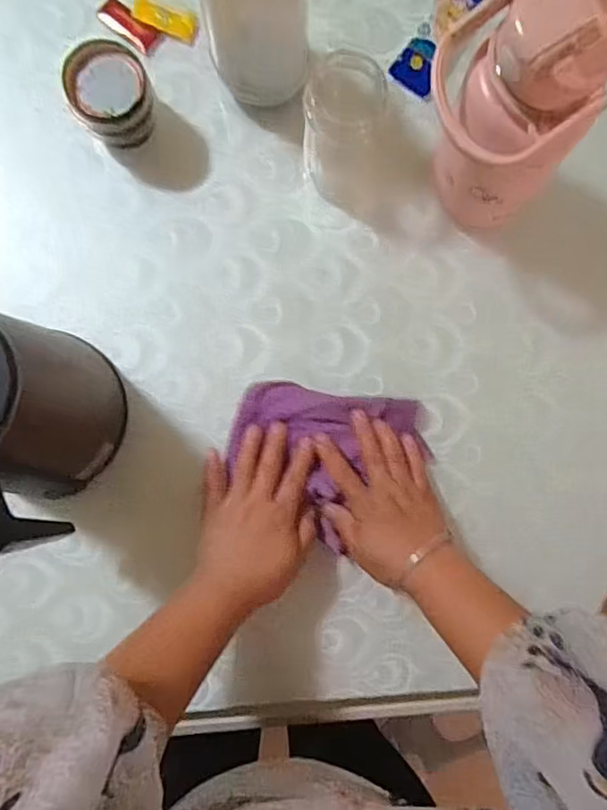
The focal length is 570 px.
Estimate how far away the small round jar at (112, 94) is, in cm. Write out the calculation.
Edges: (107, 38), (107, 147)
Actual size ≈ 9.5 cm
Size in the image = 147 - 38 = 109 px
Depth = focal length * actual size / size in the image = 570 * 9.5 / 109 = 49.7 cm
